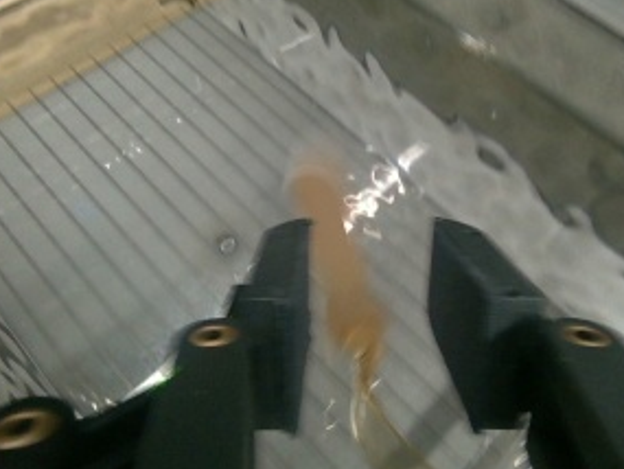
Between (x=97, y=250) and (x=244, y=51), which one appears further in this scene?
(x=244, y=51)

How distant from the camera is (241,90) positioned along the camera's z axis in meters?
0.215

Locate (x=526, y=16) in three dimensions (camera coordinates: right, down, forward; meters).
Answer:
(0.071, -0.072, 0.153)

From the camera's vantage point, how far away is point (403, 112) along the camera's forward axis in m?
0.178

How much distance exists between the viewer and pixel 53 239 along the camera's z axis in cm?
18.1

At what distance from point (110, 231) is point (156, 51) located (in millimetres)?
93

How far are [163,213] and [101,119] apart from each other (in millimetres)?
55

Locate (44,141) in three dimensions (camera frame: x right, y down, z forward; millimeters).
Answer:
(-111, -39, 200)

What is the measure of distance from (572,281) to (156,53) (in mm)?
206

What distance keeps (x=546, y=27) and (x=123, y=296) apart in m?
0.171

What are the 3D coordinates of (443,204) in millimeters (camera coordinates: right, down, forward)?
(54, -12, 192)

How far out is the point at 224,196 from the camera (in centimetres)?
19.2

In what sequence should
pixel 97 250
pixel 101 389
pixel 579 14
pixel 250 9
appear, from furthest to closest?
pixel 579 14, pixel 250 9, pixel 97 250, pixel 101 389

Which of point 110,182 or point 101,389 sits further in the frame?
point 110,182

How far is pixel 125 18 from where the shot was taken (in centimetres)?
22.4

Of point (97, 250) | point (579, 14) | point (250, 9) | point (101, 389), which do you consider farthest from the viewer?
point (579, 14)

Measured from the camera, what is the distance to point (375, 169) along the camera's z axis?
200 mm

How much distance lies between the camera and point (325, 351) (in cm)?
16.8

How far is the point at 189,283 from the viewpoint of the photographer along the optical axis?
0.176 m

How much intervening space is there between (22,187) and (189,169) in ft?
0.211

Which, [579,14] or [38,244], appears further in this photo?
[579,14]

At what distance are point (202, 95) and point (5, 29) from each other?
0.082 m

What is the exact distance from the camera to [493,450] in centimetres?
15.5
